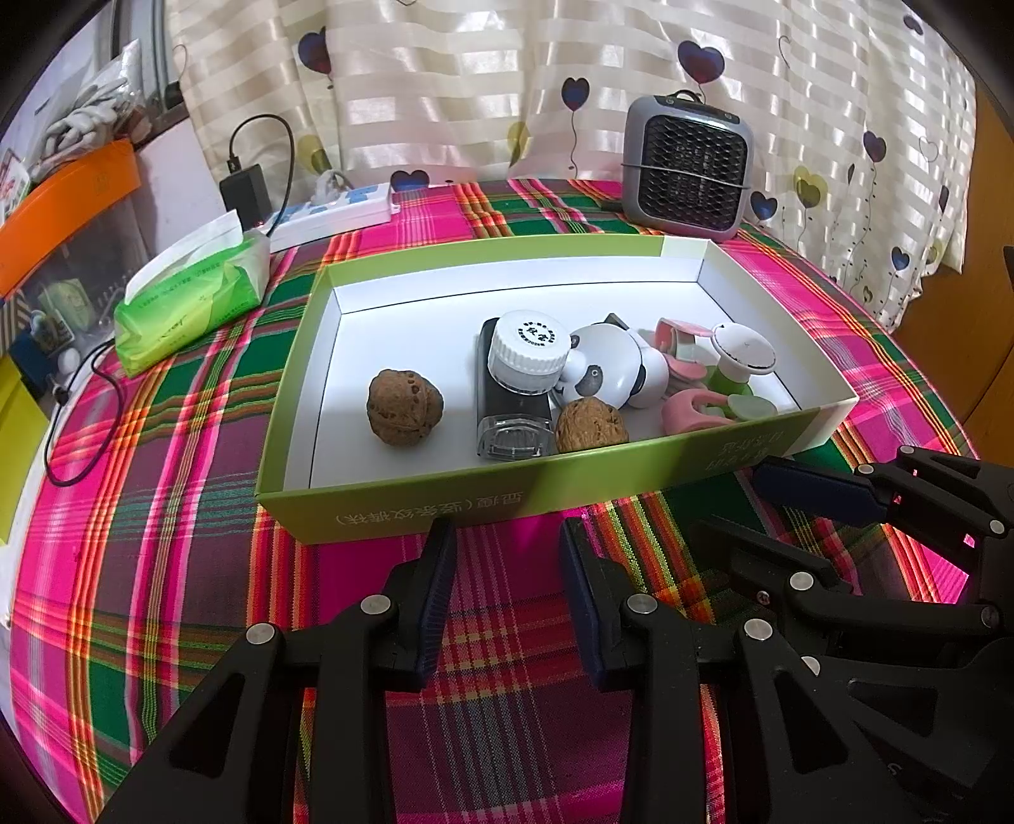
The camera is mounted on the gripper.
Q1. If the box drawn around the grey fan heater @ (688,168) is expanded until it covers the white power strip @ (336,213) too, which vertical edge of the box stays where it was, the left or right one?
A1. right

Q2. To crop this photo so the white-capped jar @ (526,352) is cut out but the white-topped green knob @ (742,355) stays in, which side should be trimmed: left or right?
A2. left

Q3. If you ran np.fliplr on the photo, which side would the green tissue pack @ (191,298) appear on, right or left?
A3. right

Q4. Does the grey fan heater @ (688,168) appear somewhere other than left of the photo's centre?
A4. yes

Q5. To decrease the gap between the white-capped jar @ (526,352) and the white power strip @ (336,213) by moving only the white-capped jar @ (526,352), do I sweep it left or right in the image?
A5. left

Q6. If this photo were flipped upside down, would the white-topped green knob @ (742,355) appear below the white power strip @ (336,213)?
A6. no

